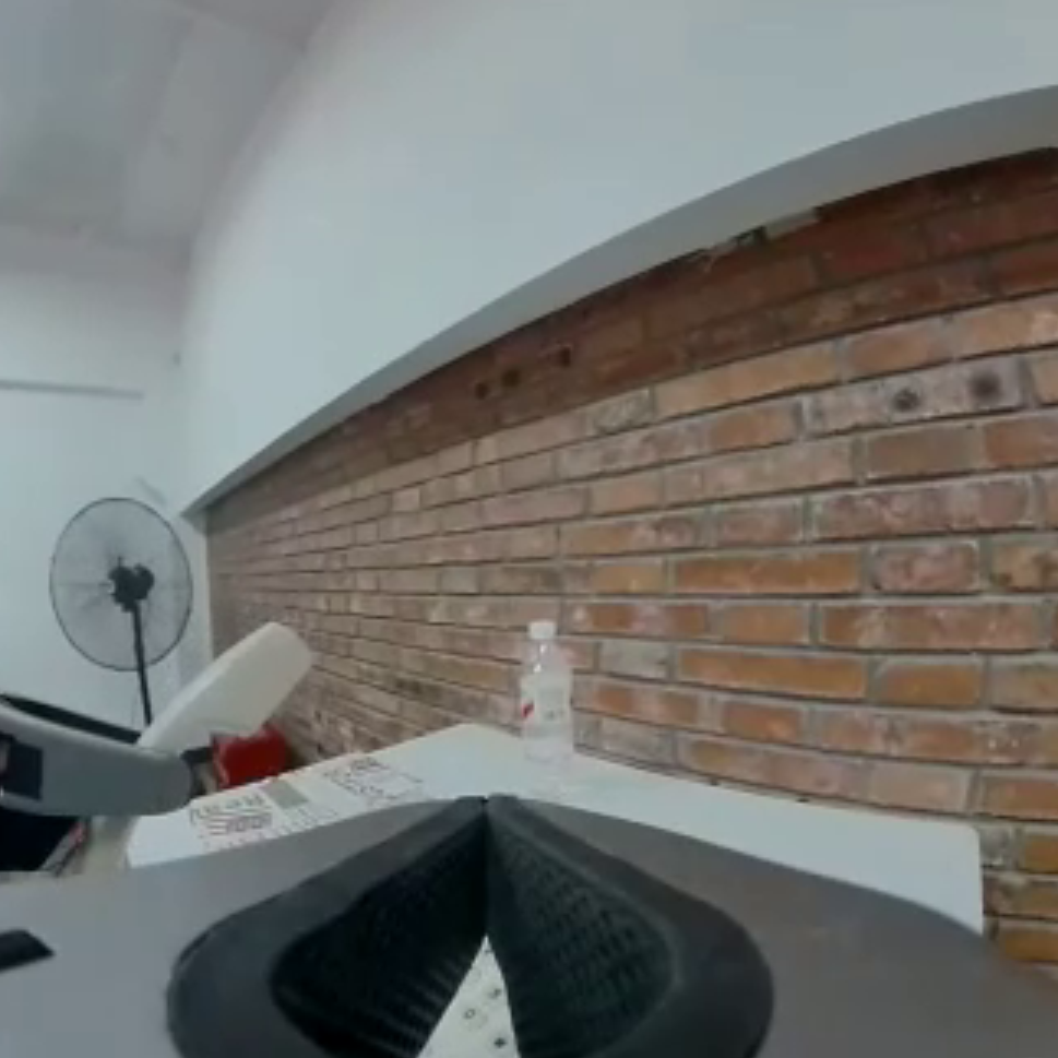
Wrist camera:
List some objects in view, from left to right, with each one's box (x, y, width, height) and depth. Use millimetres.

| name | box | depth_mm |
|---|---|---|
| black standing fan | [49, 498, 144, 226] | 2027 |
| white printed paper | [190, 780, 151, 72] | 512 |
| red object | [213, 724, 79, 65] | 1452 |
| white printed paper | [314, 753, 109, 56] | 591 |
| clear plastic bottle | [518, 619, 55, 154] | 586 |

